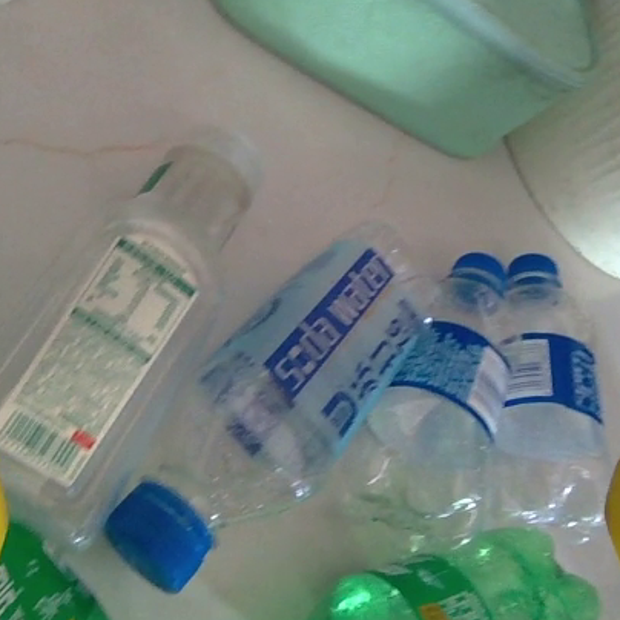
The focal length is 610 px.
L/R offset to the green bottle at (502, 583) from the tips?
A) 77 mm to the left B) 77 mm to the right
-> B) 77 mm to the right
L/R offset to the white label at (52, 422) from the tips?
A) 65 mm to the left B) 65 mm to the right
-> A) 65 mm to the left
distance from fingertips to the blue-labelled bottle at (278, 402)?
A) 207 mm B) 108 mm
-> B) 108 mm
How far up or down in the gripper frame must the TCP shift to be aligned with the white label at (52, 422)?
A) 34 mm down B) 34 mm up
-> A) 34 mm down
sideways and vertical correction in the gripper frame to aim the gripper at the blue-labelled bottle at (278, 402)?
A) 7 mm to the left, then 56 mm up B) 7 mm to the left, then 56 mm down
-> B) 7 mm to the left, then 56 mm down
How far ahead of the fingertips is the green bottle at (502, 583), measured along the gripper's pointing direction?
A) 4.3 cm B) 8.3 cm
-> B) 8.3 cm
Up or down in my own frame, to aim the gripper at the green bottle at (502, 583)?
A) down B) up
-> A) down
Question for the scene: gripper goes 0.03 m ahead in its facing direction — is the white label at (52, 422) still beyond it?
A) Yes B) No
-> A) Yes
